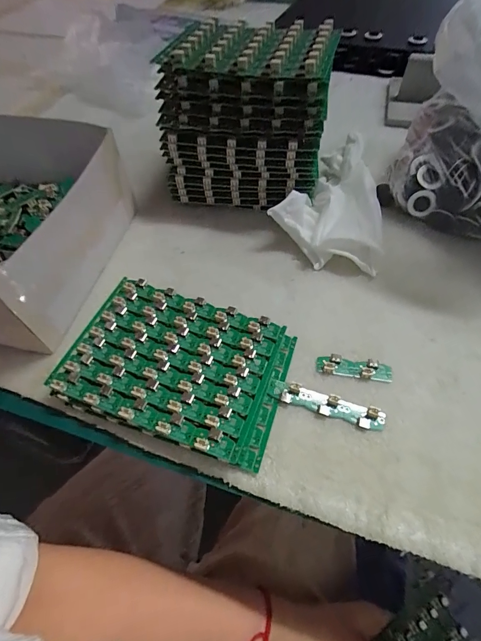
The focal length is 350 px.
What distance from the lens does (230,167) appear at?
0.361 metres

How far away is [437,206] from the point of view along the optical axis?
355 millimetres

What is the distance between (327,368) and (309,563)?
0.788 ft

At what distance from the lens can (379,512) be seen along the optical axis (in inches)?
9.18

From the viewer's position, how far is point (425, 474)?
24.5cm

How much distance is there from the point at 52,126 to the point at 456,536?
0.486 meters

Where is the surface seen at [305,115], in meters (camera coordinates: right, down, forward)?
(0.059, -0.186, 0.318)

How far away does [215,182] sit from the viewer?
0.375 m

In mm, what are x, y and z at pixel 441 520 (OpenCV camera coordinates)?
(132, 131, 229)

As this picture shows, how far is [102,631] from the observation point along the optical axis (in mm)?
280

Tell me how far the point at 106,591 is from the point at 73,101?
0.668 metres

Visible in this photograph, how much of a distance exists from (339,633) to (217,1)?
1.200 meters

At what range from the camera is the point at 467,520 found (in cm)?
22.9

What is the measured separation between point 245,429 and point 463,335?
210 millimetres

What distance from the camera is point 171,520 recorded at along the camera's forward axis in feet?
1.580

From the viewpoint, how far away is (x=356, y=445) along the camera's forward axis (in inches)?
10.04

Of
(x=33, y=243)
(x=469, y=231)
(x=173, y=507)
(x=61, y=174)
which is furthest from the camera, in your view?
(x=173, y=507)

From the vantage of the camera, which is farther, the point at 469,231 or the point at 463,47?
the point at 469,231

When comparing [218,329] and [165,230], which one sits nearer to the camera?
[218,329]

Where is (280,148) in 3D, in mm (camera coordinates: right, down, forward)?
(39, -167, 339)

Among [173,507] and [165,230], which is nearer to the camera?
[165,230]

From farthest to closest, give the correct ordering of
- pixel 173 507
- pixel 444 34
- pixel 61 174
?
pixel 173 507
pixel 61 174
pixel 444 34

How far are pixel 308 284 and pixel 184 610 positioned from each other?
1.030 ft
